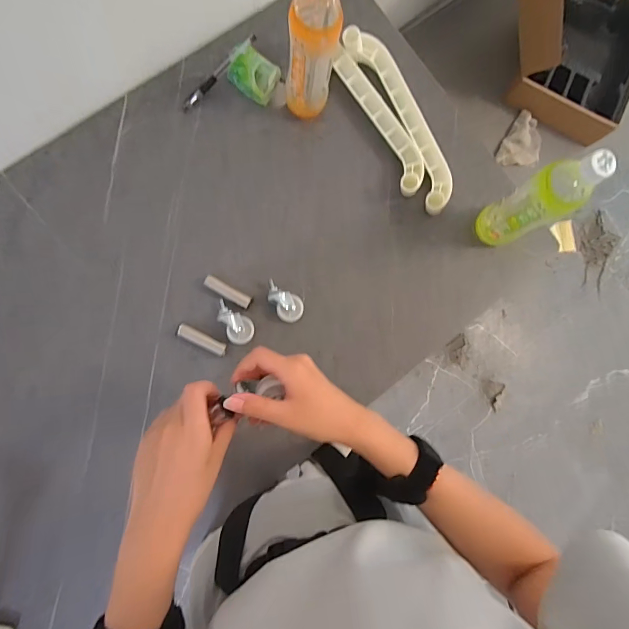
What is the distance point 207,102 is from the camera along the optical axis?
0.595 meters

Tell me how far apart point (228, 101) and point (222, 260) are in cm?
25.0

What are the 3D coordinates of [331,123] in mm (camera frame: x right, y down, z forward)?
(27, -301, 610)

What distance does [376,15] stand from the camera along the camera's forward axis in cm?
61.9

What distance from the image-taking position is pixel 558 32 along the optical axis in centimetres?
74.8

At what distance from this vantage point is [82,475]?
52.8cm

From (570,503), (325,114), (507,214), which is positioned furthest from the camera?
(570,503)

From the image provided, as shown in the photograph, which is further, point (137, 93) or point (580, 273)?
point (580, 273)

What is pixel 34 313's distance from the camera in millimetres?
549

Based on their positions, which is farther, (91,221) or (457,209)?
(457,209)

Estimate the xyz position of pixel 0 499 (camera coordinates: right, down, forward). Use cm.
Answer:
(-42.5, 25.1, 51.5)

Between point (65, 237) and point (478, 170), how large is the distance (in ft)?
2.083

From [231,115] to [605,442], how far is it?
160.5 centimetres

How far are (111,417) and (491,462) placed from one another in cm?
123.8

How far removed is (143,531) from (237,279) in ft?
1.184

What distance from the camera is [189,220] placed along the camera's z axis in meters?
0.578

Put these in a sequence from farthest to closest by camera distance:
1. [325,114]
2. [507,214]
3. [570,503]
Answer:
1. [570,503]
2. [325,114]
3. [507,214]

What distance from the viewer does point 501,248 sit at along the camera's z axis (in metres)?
0.605

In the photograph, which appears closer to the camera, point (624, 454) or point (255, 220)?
point (255, 220)

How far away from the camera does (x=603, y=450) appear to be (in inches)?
53.88

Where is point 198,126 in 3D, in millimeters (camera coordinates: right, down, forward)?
(-177, -286, 590)

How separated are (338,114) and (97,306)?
0.468 m

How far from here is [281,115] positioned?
0.608 m
